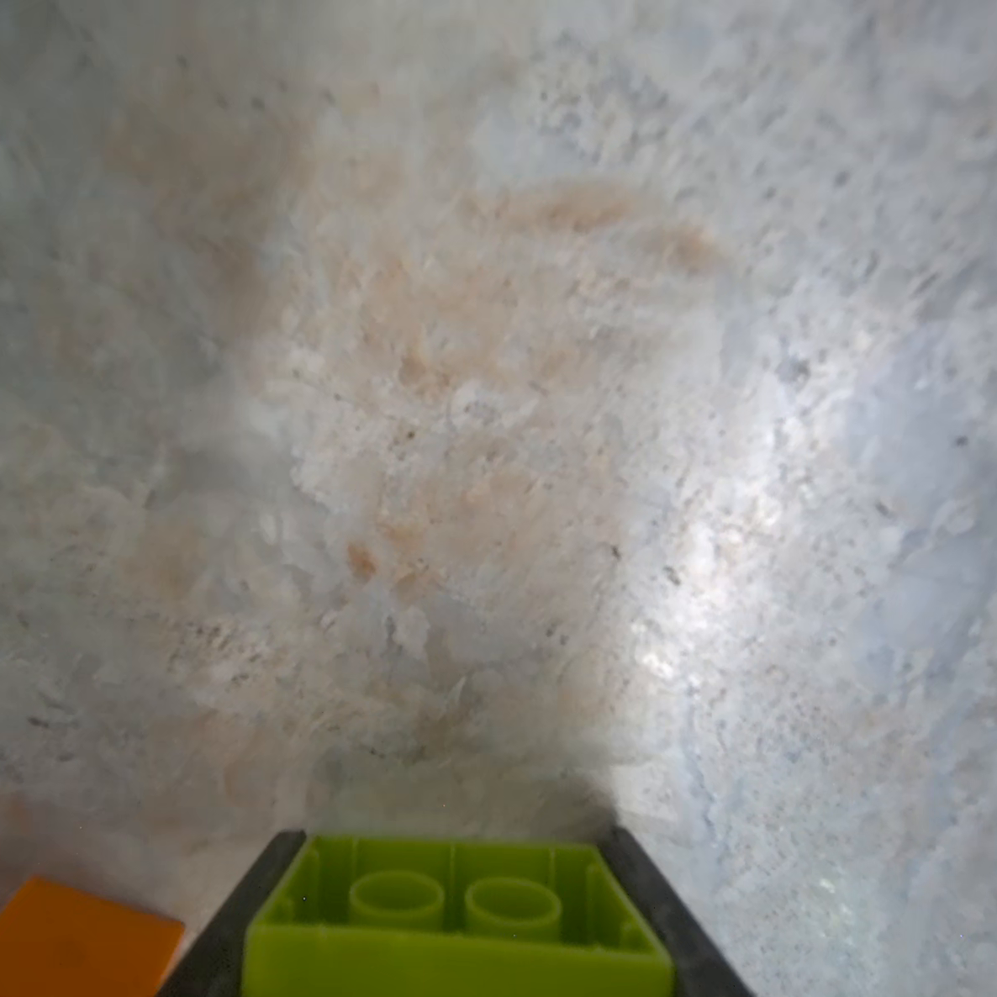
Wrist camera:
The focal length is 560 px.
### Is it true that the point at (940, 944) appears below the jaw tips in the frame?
yes

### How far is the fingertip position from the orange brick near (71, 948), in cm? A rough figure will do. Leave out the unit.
7

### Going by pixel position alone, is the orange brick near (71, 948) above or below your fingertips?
below

